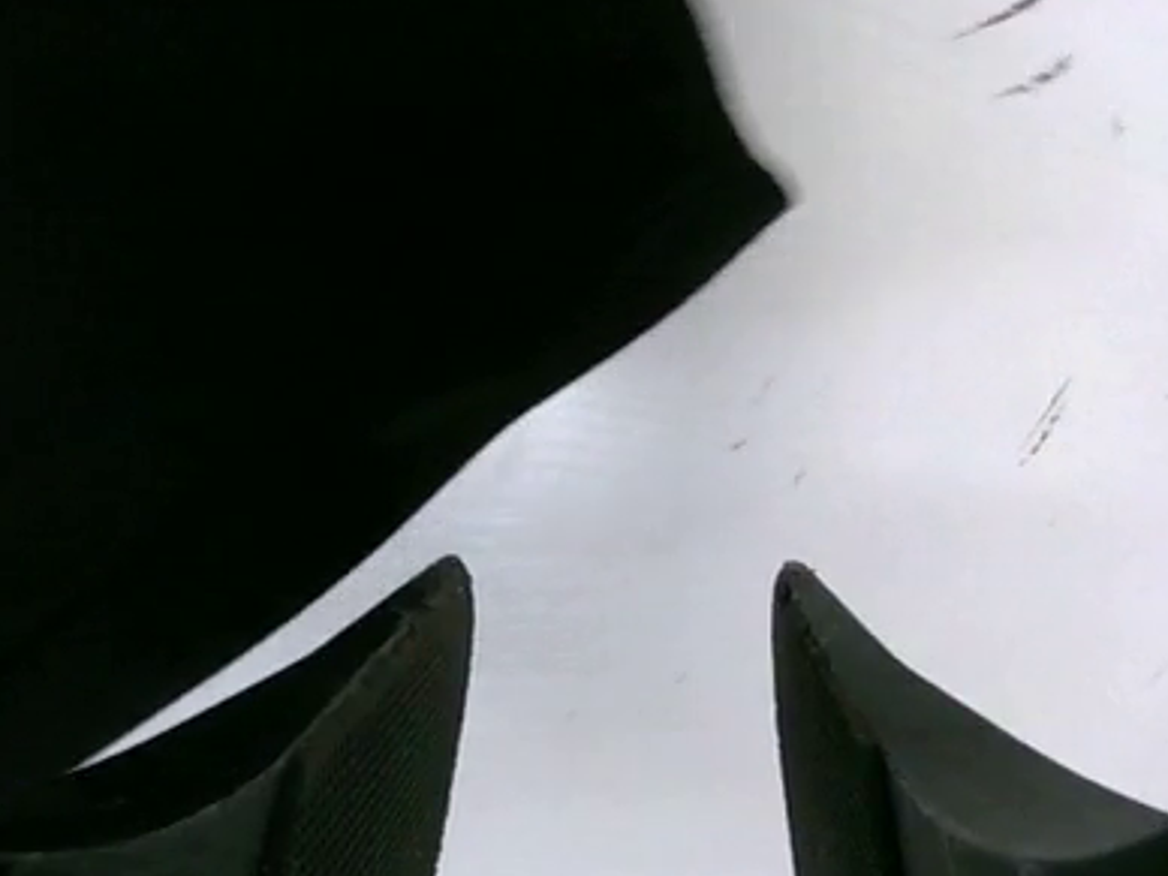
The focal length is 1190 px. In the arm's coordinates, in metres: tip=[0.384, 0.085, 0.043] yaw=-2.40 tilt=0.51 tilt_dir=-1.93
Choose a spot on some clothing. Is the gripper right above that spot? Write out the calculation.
Clothing: pixel (194, 109)
Where the gripper would land: (527, 446)
Error right in the picture ≈ -0.034 m
Error up in the picture ≈ 0.058 m
Picture right, in the arm's axes = (cos(yaw), sin(yaw)) = (cos(-2.40), sin(-2.40)) = (-0.737, -0.675)
Picture up, in the arm's axes = (-sin(yaw), cos(yaw)) = (0.675, -0.737)
Move = error right * picture right + error up * picture up = -0.034 * (-0.737, -0.675) + 0.058 * (0.675, -0.737) = (0.064, -0.020) m
New position = tip + move = (0.384, 0.085) + (0.064, -0.020) = (0.448, 0.065) m
Length of the move = sqrt(0.064^2 + (-0.020)^2) = 0.067 m
Lined up (within 0.02 m)? 0.067 >= 0.02, so no
